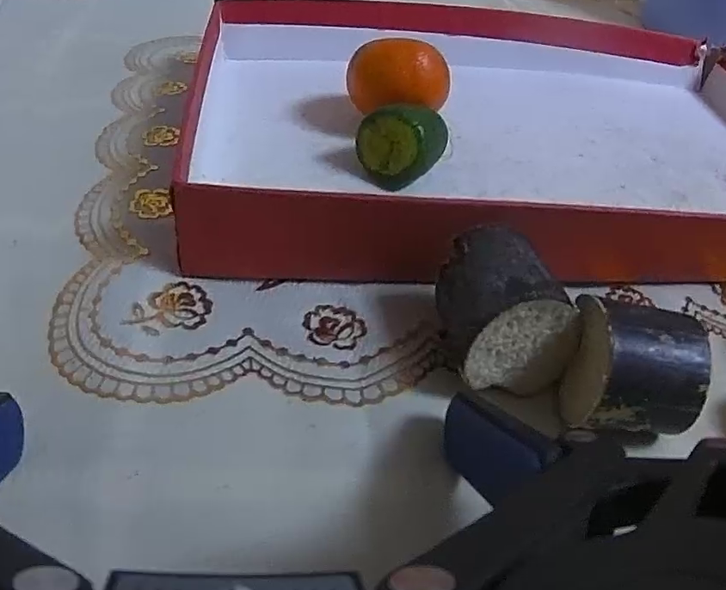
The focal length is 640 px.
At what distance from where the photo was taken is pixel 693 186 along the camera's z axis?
0.27 m

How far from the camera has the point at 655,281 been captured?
0.21 metres

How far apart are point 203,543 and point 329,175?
0.490 feet

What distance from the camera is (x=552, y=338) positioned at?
0.16 m

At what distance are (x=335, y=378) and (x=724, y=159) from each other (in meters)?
0.26

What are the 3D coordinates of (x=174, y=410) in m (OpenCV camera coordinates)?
(-0.046, 0.029, 0.153)

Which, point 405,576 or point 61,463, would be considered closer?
point 405,576

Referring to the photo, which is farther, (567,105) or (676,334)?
(567,105)

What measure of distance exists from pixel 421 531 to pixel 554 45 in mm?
293

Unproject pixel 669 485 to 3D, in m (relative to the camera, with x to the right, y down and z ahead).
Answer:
(0.046, 0.028, 0.084)

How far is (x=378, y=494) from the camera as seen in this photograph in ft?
0.47

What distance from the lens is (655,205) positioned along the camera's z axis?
0.837 ft

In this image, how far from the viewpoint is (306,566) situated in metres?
0.13

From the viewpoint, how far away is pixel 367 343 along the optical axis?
179 millimetres

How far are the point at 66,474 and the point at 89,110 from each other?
196 millimetres

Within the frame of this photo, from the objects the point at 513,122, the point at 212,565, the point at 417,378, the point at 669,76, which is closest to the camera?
the point at 212,565

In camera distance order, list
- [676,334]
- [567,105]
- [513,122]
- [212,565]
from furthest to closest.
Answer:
[567,105]
[513,122]
[676,334]
[212,565]

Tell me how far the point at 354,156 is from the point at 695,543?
0.678 feet

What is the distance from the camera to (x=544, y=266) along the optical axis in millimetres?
167

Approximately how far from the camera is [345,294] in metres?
0.19

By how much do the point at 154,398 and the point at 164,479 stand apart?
24mm

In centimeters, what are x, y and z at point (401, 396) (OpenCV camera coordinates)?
(1.0, 2.6, 16.6)

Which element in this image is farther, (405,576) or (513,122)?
(513,122)
